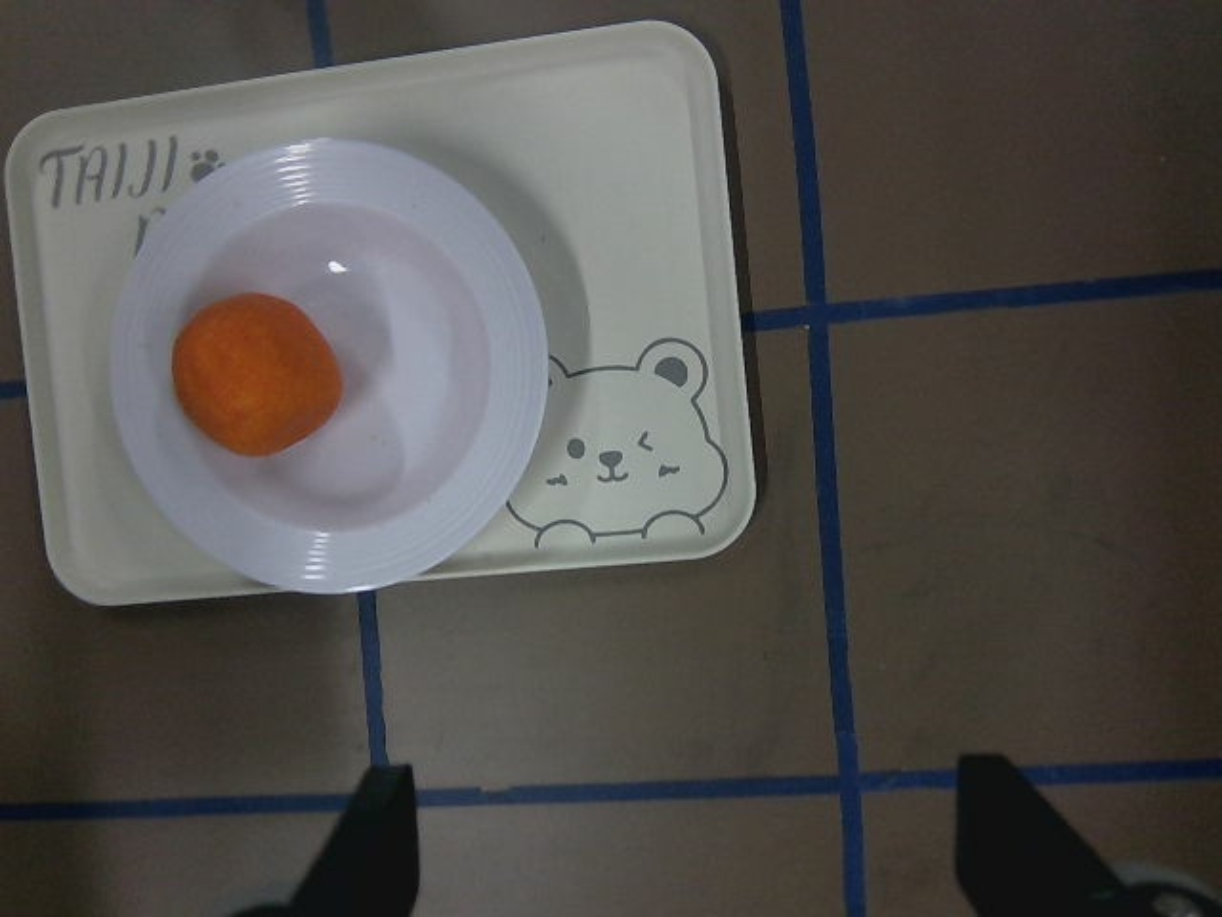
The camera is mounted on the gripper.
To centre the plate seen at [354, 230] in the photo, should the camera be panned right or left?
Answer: Left.
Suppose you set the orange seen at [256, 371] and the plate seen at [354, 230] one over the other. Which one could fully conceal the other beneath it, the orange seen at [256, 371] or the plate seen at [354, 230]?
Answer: The plate.
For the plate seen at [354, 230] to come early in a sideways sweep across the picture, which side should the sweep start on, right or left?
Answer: Left.
